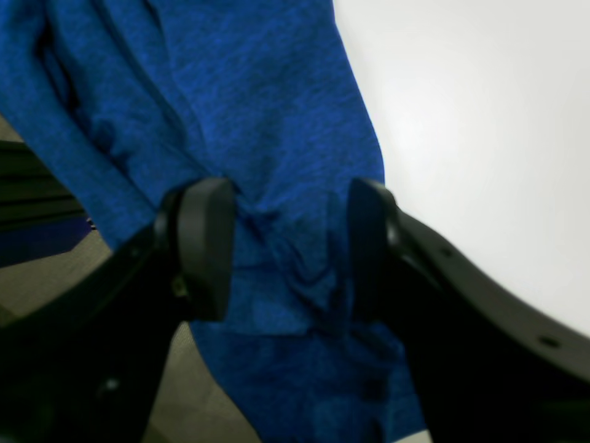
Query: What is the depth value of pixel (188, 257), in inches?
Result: Looks like 3.3 inches.
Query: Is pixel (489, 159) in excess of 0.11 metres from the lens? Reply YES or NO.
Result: YES.
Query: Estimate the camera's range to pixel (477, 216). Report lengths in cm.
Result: 16.9 centimetres or so.
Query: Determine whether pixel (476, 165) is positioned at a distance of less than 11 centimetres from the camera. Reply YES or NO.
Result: NO.
